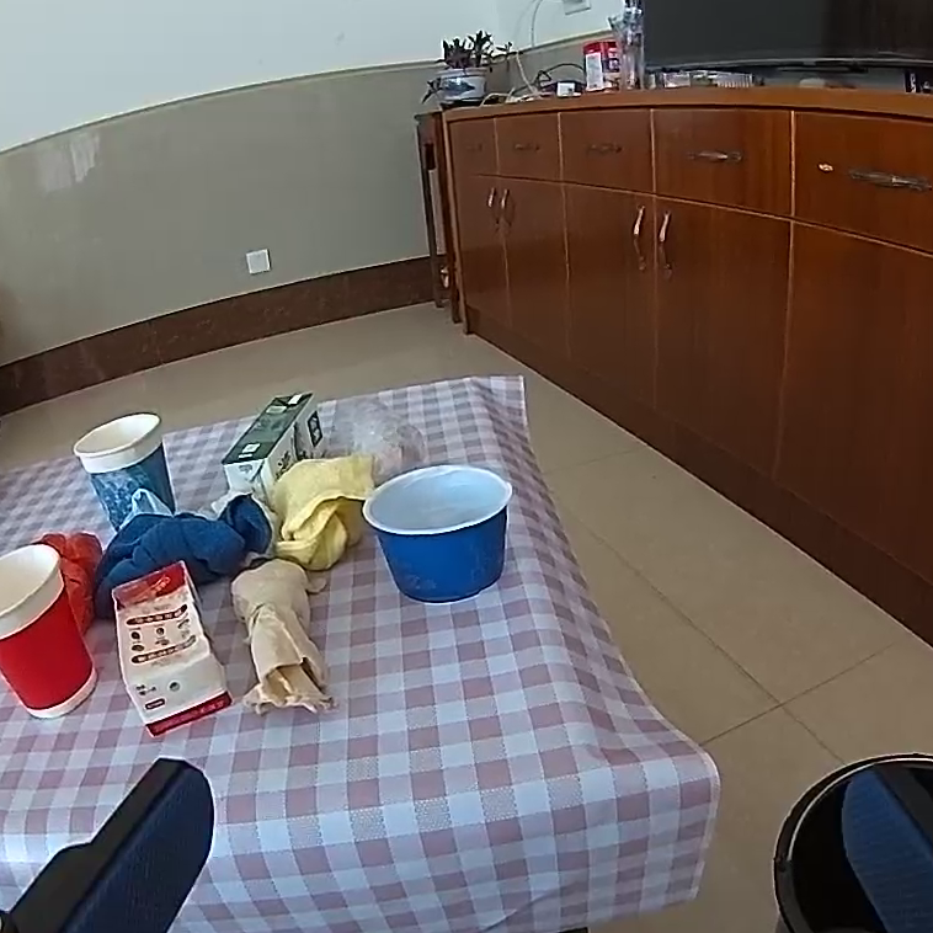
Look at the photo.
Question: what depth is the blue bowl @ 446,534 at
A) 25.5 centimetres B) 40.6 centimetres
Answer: B

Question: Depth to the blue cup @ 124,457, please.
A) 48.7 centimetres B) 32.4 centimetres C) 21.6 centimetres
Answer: A

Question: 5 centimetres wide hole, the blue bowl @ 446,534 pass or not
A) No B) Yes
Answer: A

